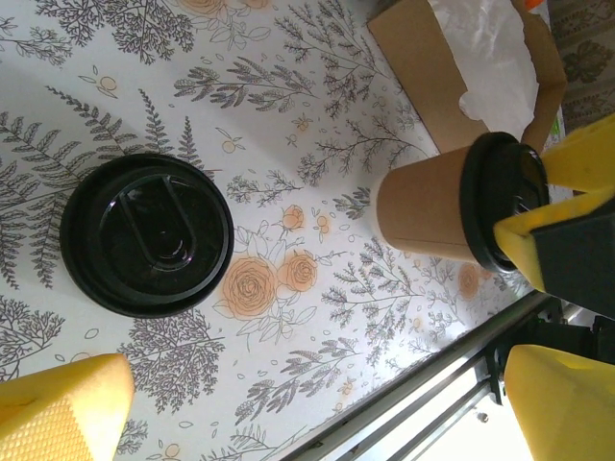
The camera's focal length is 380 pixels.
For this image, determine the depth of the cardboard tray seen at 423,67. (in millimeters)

324 mm

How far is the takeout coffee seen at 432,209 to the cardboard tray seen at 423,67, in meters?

0.155 m

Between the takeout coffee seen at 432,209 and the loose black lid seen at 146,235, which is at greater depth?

the takeout coffee

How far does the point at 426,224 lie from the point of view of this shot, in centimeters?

25.0 cm

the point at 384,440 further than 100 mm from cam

yes

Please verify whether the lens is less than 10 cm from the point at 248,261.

no

